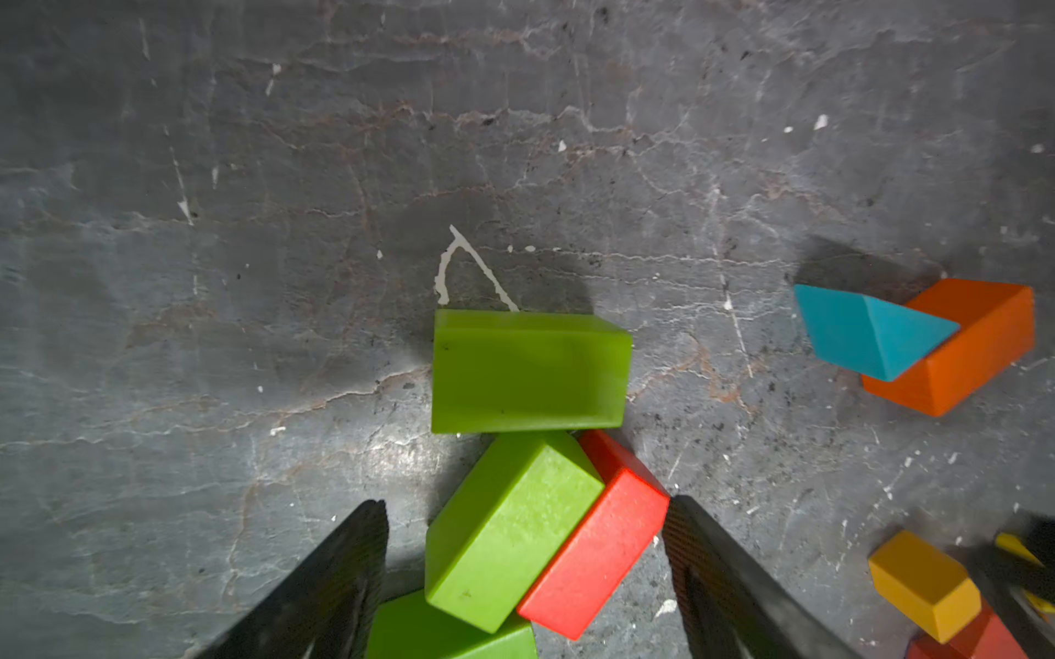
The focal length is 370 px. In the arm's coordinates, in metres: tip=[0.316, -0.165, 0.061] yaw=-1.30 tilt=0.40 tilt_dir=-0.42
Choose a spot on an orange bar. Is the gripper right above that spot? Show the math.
Orange bar: at (932, 392)
Where the gripper would land: (509, 480)
Offset right in the picture ≈ 0.178 m
Offset up in the picture ≈ 0.012 m
Picture right, in the arm's axes = (cos(yaw), sin(yaw)) = (cos(-1.30), sin(-1.30)) = (0.267, -0.964)
Picture up, in the arm's axes = (-sin(yaw), cos(yaw)) = (0.964, 0.267)
Move = offset right * picture right + offset up * picture up = 0.178 * (0.267, -0.964) + 0.012 * (0.964, 0.267) = (0.059, -0.168) m
Goal = tip + move = (0.316, -0.165) + (0.059, -0.168) = (0.375, -0.333) m
Length of the move = sqrt(0.059^2 + (-0.168)^2) = 0.178 m
Lined up (within 0.02 m)? 0.178 >= 0.02, so no
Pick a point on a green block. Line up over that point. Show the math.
Green block: at (525, 372)
Where the gripper would land: (509, 480)
Offset right in the picture ≈ 0.004 m
Offset up in the picture ≈ 0.034 m
Picture right, in the arm's axes = (cos(yaw), sin(yaw)) = (cos(-1.30), sin(-1.30)) = (0.267, -0.964)
Picture up, in the arm's axes = (-sin(yaw), cos(yaw)) = (0.964, 0.267)
Move = offset right * picture right + offset up * picture up = 0.004 * (0.267, -0.964) + 0.034 * (0.964, 0.267) = (0.034, 0.005) m
Goal = tip + move = (0.316, -0.165) + (0.034, 0.005) = (0.350, -0.160) m
Length of the move = sqrt(0.034^2 + 0.005^2) = 0.034 m
Already lined up (within 0.02 m)? 0.034 >= 0.02, so no
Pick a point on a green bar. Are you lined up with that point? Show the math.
Green bar: at (415, 632)
Where the gripper would land: (509, 480)
Offset right in the picture ≈ -0.032 m
Offset up in the picture ≈ -0.059 m
Picture right, in the arm's axes = (cos(yaw), sin(yaw)) = (cos(-1.30), sin(-1.30)) = (0.267, -0.964)
Picture up, in the arm's axes = (-sin(yaw), cos(yaw)) = (0.964, 0.267)
Move = offset right * picture right + offset up * picture up = -0.032 * (0.267, -0.964) + (-0.059) * (0.964, 0.267) = (-0.065, 0.015) m
Goal = tip + move = (0.316, -0.165) + (-0.065, 0.015) = (0.251, -0.150) m
Length of the move = sqrt((-0.065)^2 + 0.015^2) = 0.067 m
Lined up (within 0.02 m)? 0.067 >= 0.02, so no
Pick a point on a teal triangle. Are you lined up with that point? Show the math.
Teal triangle: at (873, 337)
Where the gripper would land: (509, 480)
Offset right in the picture ≈ 0.140 m
Offset up in the picture ≈ 0.036 m
Picture right, in the arm's axes = (cos(yaw), sin(yaw)) = (cos(-1.30), sin(-1.30)) = (0.267, -0.964)
Picture up, in the arm's axes = (-sin(yaw), cos(yaw)) = (0.964, 0.267)
Move = offset right * picture right + offset up * picture up = 0.140 * (0.267, -0.964) + 0.036 * (0.964, 0.267) = (0.072, -0.125) m
Goal = tip + move = (0.316, -0.165) + (0.072, -0.125) = (0.388, -0.290) m
Length of the move = sqrt(0.072^2 + (-0.125)^2) = 0.144 m
Lined up (within 0.02 m)? 0.144 >= 0.02, so no
